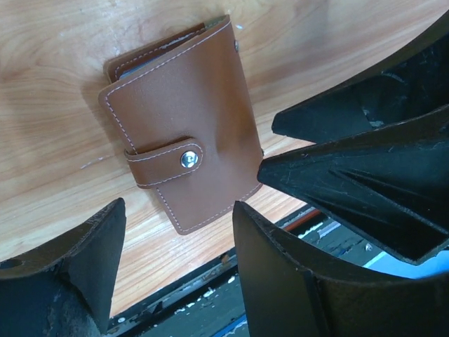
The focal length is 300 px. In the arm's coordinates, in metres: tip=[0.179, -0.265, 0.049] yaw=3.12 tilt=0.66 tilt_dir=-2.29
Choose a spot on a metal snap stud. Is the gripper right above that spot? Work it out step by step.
Metal snap stud: pixel (189, 158)
Where the gripper would land: (160, 188)
Error right in the image ≈ 0.015 m
Error up in the image ≈ 0.017 m
Image right, in the arm's axes = (cos(yaw), sin(yaw)) = (cos(3.12), sin(3.12)) = (-1.000, 0.022)
Image up, in the arm's axes = (-sin(yaw), cos(yaw)) = (-0.022, -1.000)
Move = error right · image right + error up · image up = 0.015 · (-1.000, 0.022) + 0.017 · (-0.022, -1.000) = (-0.015, -0.017) m
New position = tip + move = (0.179, -0.265) + (-0.015, -0.017) = (0.164, -0.282) m
Distance to move = √((-0.015)² + (-0.017)²) = 0.023 m
Lined up (within 0.02 m)? 0.023 ≥ 0.02, so no
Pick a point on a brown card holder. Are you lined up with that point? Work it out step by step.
Brown card holder: pixel (175, 101)
Where the gripper would land: (160, 188)
Error right in the image ≈ 0.008 m
Error up in the image ≈ 0.047 m
Image right, in the arm's axes = (cos(yaw), sin(yaw)) = (cos(3.12), sin(3.12)) = (-1.000, 0.022)
Image up, in the arm's axes = (-sin(yaw), cos(yaw)) = (-0.022, -1.000)
Move = error right · image right + error up · image up = 0.008 · (-1.000, 0.022) + 0.047 · (-0.022, -1.000) = (-0.009, -0.047) m
New position = tip + move = (0.179, -0.265) + (-0.009, -0.047) = (0.170, -0.312) m
Distance to move = √((-0.009)² + (-0.047)²) = 0.048 m
Lined up (within 0.02 m)? 0.048 ≥ 0.02, so no
